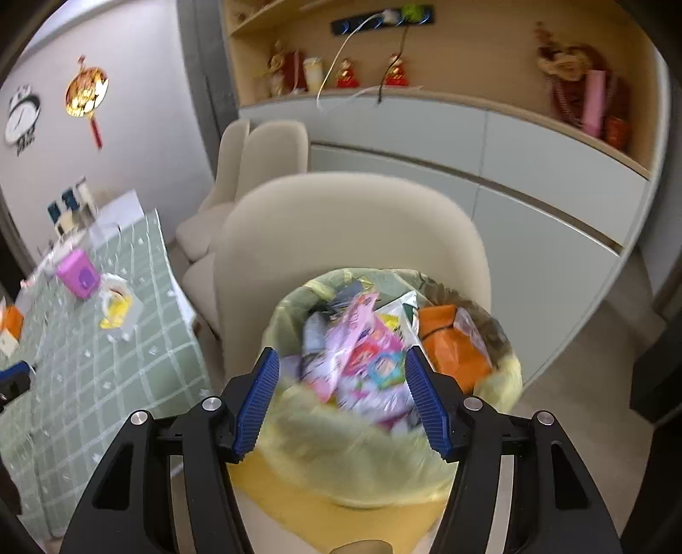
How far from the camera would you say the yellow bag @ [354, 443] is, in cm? 12.9 centimetres
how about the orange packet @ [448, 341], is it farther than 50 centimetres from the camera No
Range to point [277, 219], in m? 0.321 metres
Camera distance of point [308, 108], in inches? 31.6 inches
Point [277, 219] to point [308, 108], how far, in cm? 74.6 centimetres
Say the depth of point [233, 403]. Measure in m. 0.080 metres
